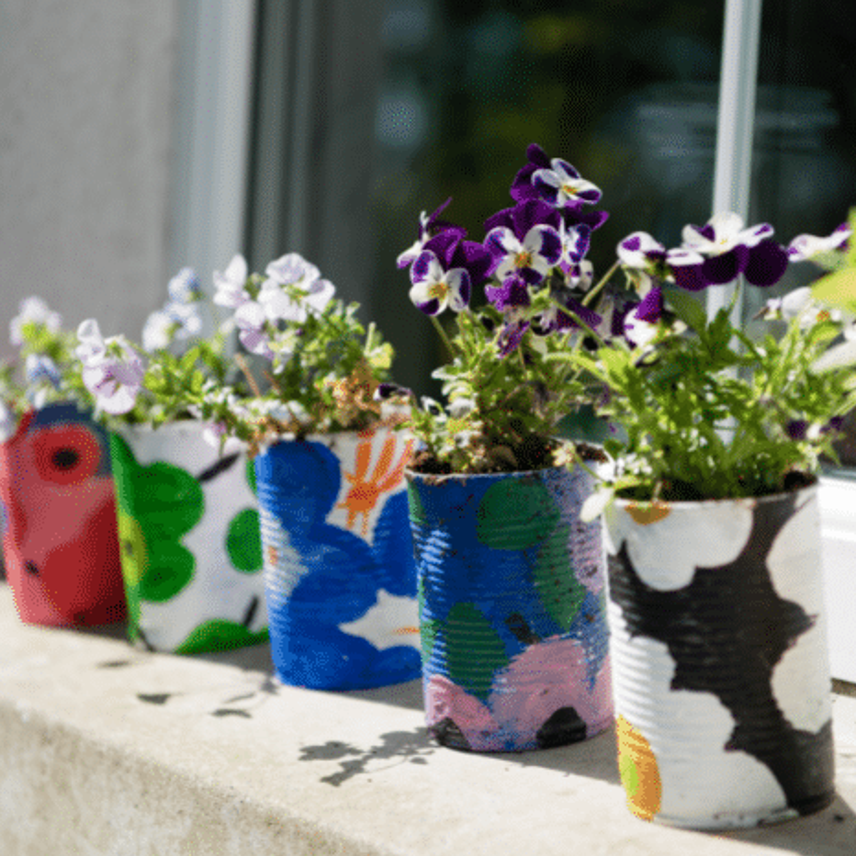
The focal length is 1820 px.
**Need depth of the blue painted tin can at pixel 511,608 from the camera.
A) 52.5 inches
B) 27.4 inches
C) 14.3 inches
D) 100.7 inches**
B

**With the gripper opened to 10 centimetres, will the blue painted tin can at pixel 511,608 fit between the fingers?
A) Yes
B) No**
A

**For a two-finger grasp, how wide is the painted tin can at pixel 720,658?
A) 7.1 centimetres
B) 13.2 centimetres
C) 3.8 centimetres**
A

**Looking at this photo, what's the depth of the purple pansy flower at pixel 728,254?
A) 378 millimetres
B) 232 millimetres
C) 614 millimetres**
C

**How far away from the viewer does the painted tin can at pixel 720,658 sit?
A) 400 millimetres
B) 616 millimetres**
B

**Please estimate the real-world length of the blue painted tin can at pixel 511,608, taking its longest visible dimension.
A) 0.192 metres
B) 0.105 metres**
B

